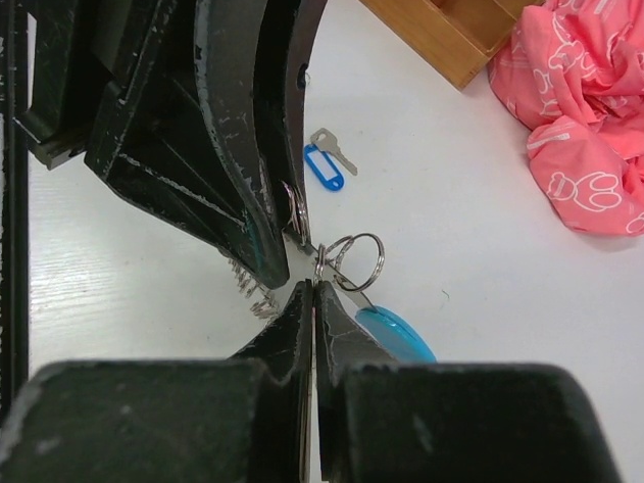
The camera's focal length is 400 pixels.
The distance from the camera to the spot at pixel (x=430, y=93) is 42 cm.
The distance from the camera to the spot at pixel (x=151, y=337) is 26 cm.
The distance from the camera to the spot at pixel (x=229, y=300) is 28 cm.
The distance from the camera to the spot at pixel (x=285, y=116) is 13 cm.
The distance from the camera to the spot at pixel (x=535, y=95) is 40 cm.
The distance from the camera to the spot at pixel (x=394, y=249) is 34 cm.
